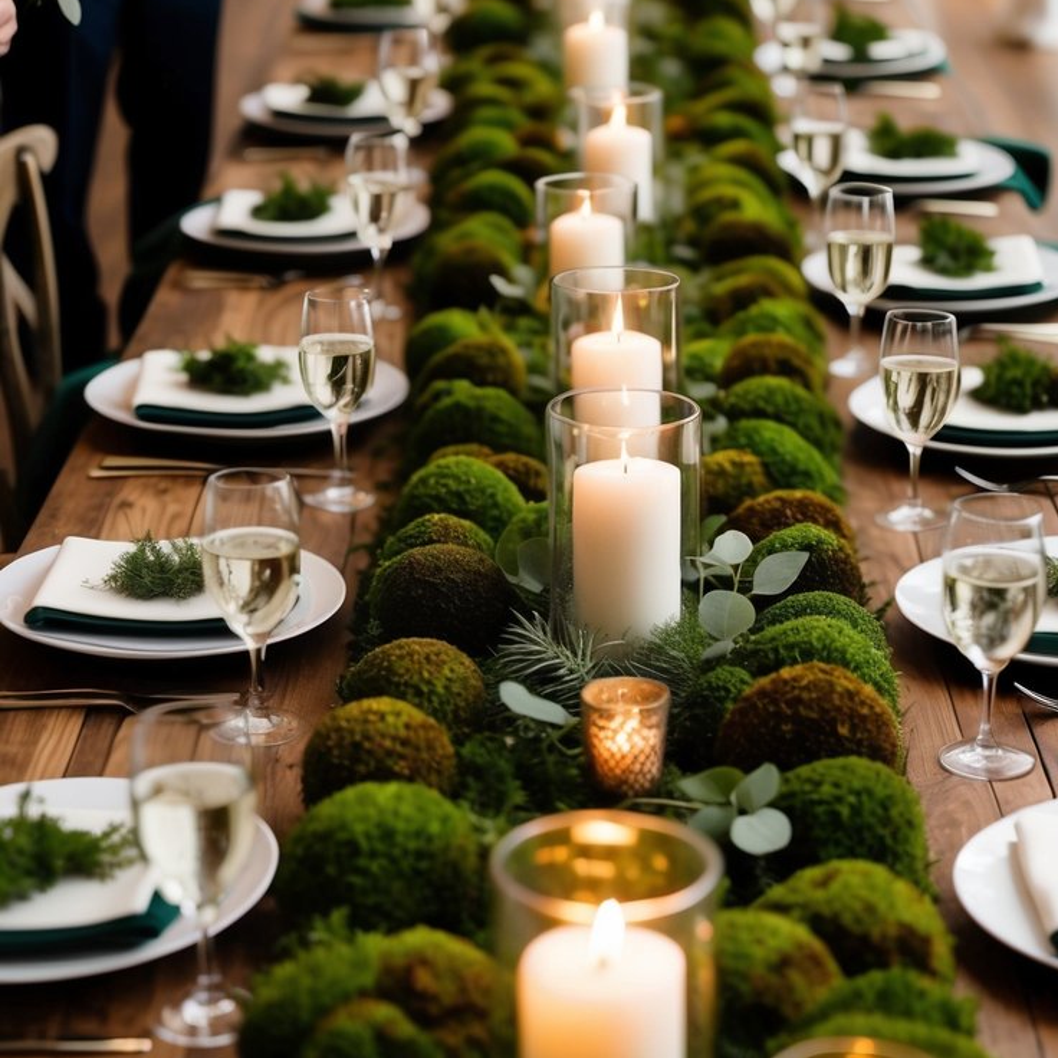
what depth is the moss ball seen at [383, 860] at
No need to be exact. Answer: 1.9m
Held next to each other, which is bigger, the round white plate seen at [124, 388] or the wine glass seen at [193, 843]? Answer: the round white plate
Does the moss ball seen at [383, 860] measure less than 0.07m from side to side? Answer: no
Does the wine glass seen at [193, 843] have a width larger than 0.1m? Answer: no
